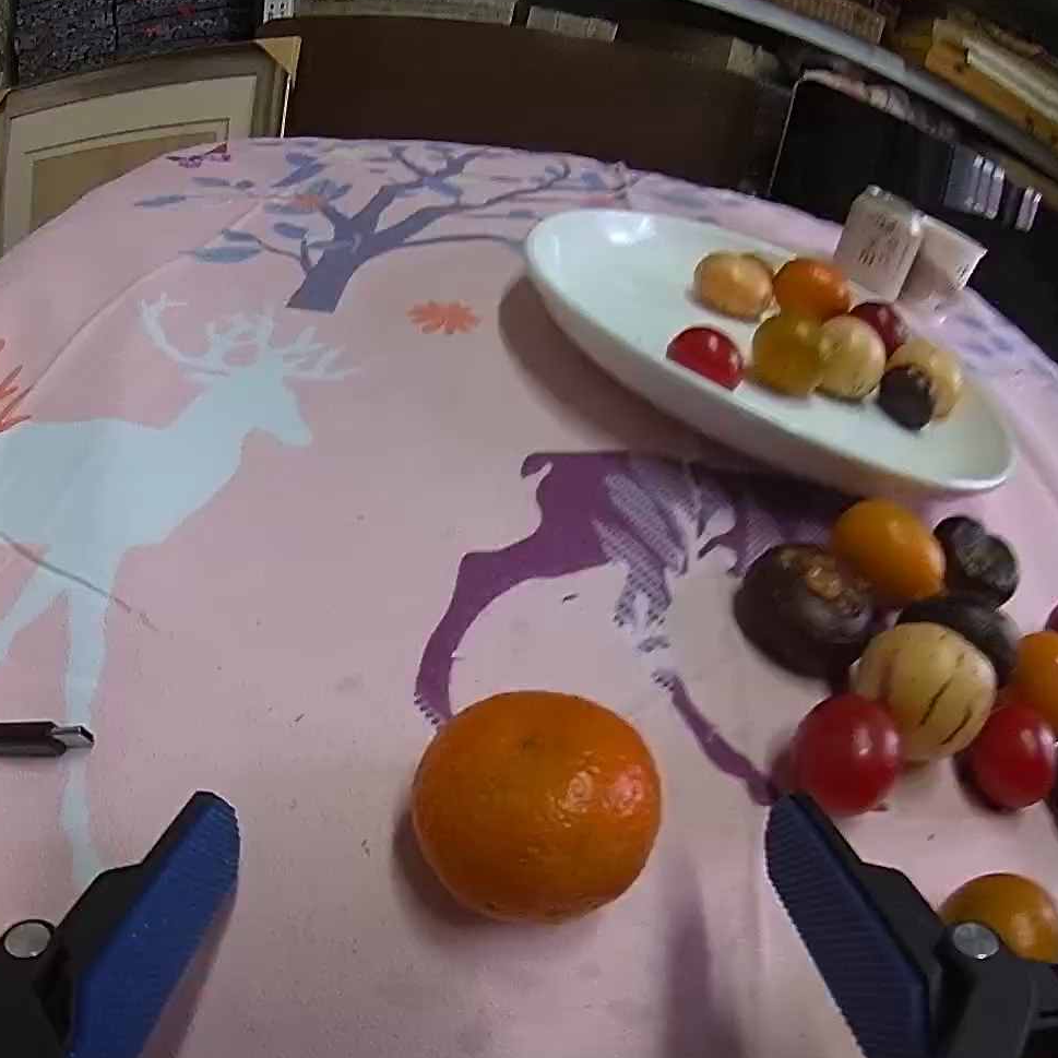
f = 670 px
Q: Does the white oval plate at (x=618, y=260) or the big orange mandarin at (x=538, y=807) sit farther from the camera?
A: the white oval plate
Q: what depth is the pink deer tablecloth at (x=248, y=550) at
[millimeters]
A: ~176 millimeters
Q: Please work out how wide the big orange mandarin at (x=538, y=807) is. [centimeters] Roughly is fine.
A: ~4 centimeters
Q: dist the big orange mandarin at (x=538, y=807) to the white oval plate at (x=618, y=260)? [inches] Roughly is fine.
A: ~13 inches
